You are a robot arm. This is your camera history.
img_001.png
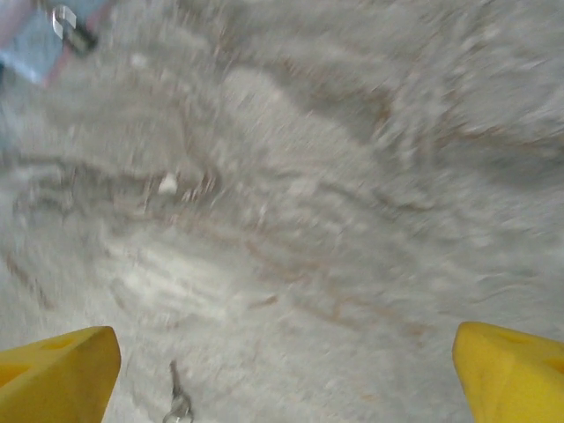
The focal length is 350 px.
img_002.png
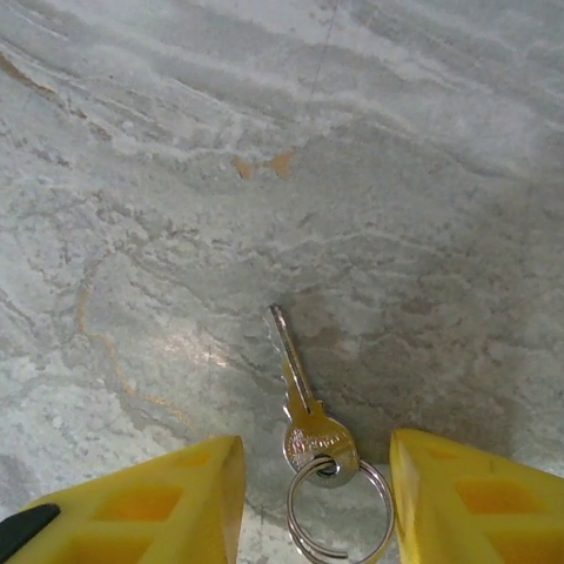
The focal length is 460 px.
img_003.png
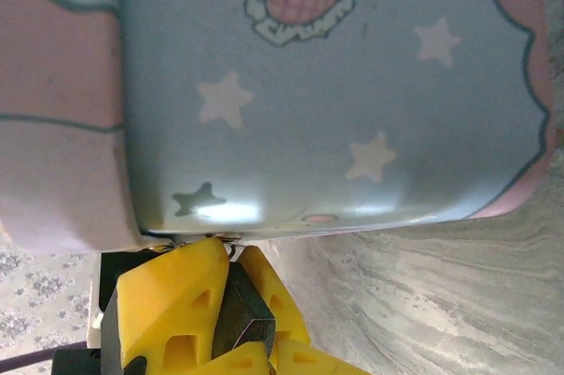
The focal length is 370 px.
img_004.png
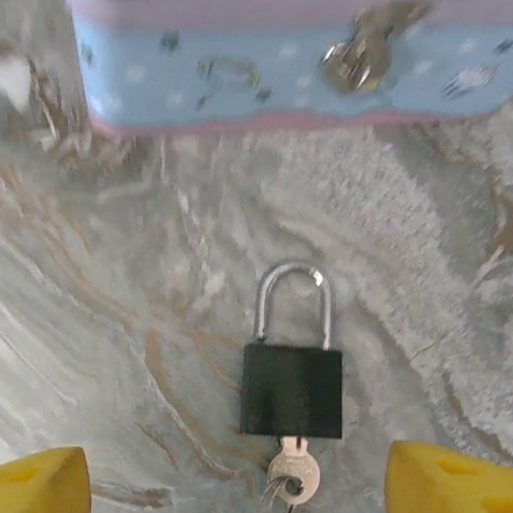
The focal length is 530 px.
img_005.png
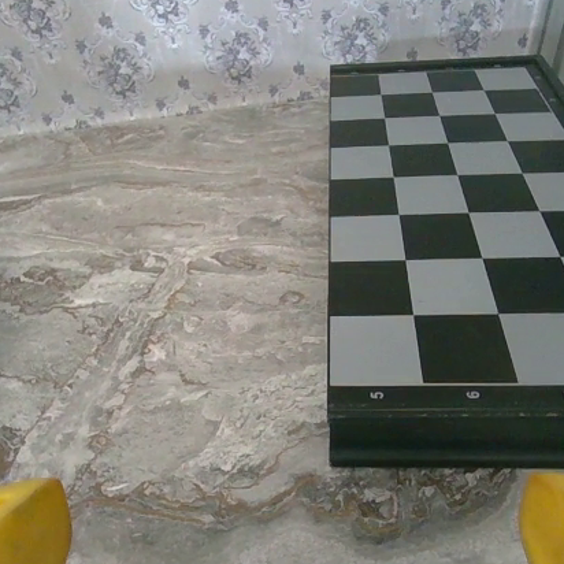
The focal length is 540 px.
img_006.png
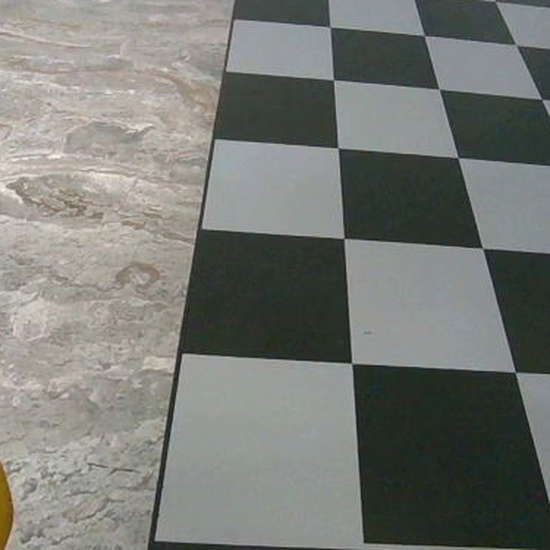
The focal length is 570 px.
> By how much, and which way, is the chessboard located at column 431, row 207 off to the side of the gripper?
1.7 in to the right
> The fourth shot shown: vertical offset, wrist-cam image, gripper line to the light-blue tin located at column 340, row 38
2.6 in up
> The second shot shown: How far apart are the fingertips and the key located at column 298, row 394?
0.5 in
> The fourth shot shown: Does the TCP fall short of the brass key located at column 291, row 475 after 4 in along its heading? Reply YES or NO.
NO
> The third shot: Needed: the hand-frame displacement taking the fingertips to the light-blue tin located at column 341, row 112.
0.4 in to the right, 2.5 in up and 0.4 in back
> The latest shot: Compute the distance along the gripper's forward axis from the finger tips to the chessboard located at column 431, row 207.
3.7 in
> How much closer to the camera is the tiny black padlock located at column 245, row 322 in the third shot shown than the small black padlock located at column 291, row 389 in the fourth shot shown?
2.8 in
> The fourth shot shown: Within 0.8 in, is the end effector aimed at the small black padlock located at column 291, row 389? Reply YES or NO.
NO
